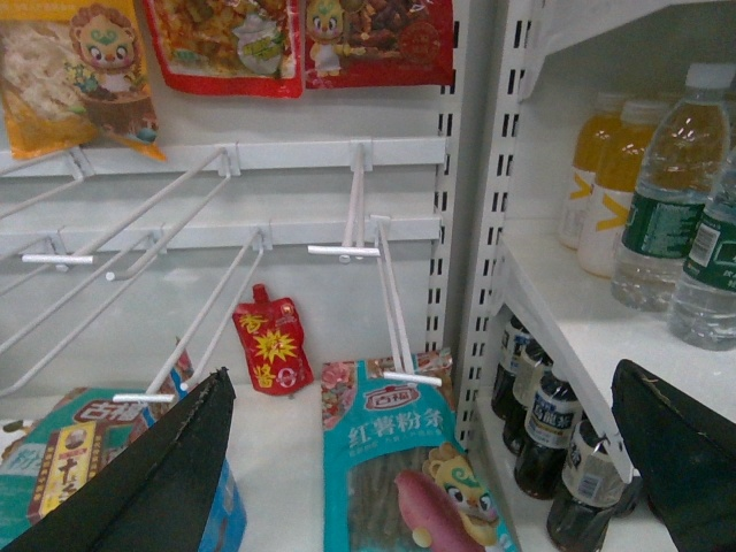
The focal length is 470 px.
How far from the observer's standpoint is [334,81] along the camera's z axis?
1.574ft

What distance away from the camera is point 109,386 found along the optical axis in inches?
27.56

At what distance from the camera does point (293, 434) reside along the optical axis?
0.634 metres

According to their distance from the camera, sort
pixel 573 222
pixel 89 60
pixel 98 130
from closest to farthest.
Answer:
pixel 89 60 → pixel 98 130 → pixel 573 222

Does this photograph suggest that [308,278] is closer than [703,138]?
No

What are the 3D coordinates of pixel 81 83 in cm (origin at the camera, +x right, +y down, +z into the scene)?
(-28.8, -19.5, 44.3)

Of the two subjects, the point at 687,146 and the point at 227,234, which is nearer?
the point at 687,146

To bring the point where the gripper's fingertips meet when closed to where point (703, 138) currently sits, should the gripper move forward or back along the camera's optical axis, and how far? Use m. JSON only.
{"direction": "forward", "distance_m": 0.280}

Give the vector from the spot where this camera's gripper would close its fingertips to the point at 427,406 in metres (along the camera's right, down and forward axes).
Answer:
(0.052, 0.136, 0.511)

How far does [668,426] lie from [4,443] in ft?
2.561

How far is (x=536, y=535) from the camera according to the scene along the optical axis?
56.1cm

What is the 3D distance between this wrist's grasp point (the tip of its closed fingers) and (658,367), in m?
0.365

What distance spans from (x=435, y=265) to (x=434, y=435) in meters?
0.233

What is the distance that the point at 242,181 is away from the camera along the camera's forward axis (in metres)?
0.556

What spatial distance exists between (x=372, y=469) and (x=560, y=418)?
225 mm

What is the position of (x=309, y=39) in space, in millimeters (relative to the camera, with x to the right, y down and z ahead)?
(-71, -247, 462)

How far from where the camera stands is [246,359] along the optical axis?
69.6cm

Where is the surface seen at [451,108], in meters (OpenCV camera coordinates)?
(0.083, -0.212, 0.553)

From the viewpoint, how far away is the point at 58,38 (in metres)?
0.426

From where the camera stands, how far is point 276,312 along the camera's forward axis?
0.651 meters

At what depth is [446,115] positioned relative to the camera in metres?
0.556

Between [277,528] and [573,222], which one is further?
[573,222]

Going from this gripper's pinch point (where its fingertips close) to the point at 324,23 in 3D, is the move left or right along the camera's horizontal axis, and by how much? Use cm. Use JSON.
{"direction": "left", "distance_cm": 6.3}

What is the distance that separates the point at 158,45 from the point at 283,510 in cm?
51.2

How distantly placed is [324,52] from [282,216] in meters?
0.201

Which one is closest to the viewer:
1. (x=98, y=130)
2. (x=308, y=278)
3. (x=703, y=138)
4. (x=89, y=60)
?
(x=703, y=138)
